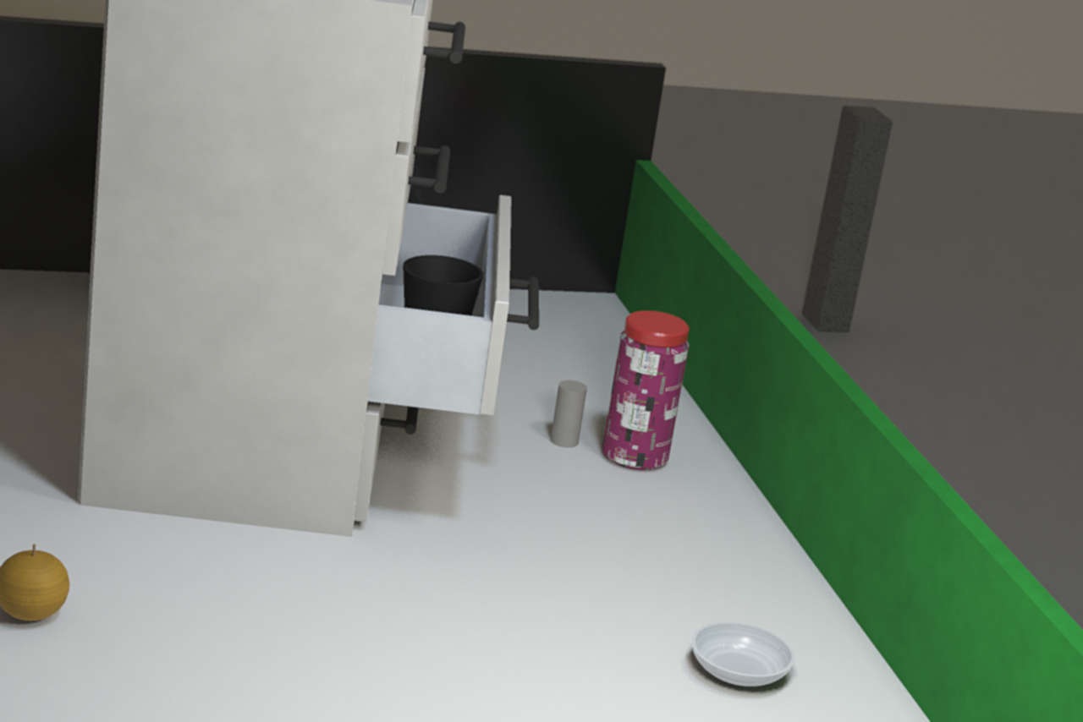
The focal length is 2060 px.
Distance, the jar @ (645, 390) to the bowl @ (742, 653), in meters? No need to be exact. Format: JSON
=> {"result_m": 0.4}
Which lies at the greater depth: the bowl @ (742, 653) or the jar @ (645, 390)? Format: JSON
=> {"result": "jar"}
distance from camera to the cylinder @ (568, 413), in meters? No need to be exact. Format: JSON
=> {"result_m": 2.1}
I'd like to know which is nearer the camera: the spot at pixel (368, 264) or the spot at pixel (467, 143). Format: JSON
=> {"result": "spot at pixel (368, 264)"}
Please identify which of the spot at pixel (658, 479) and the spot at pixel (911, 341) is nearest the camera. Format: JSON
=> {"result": "spot at pixel (658, 479)"}
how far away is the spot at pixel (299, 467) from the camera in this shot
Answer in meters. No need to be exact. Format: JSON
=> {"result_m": 1.9}
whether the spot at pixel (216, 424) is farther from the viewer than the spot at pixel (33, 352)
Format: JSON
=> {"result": false}
